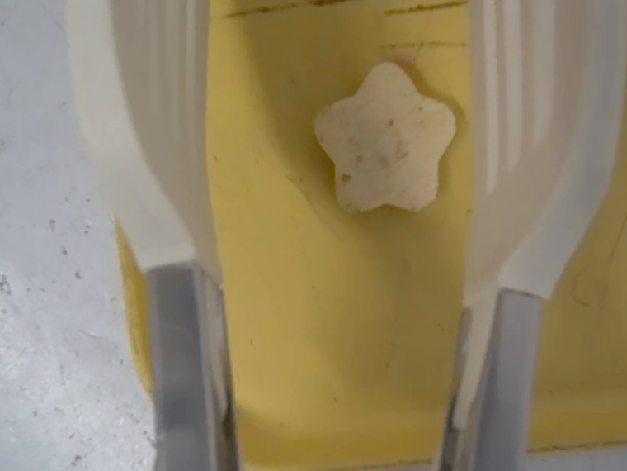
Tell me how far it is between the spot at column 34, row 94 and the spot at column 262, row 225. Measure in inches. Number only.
2.3

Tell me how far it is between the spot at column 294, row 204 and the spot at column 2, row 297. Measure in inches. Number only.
2.9

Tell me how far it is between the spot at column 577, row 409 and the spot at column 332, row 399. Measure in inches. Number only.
2.4

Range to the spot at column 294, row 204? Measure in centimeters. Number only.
13.2

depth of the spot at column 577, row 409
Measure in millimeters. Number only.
132

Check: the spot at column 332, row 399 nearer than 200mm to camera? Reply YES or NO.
YES

